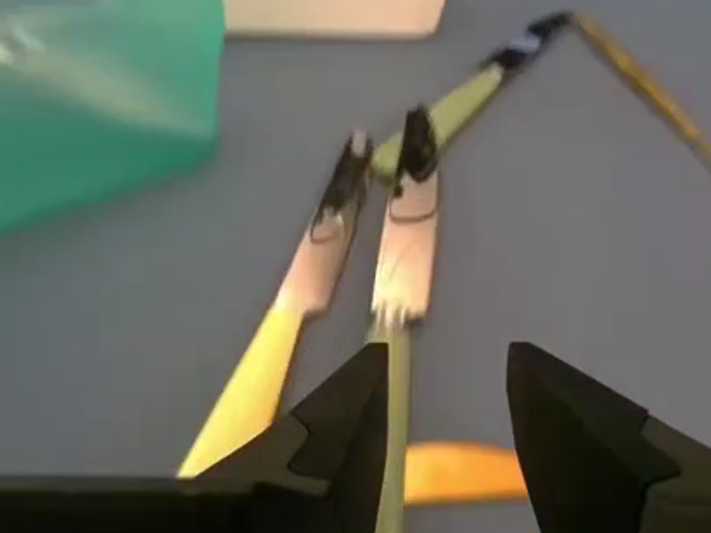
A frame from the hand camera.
camera depth of the surface at (530, 436) (cm) ... 9.0
farther item, the surface at (324, 0) vs the surface at (480, 208) ... surface at (324, 0)
closest to lens, the surface at (578, 485) or the surface at (90, 243) ... surface at (578, 485)
more distant: the surface at (658, 101) or the surface at (474, 397) ... surface at (658, 101)
spatial distance the surface at (324, 0) to the surface at (480, 208) (cm) ... 15.0
dist the surface at (658, 101) to the surface at (578, 485) (cm) ... 28.1
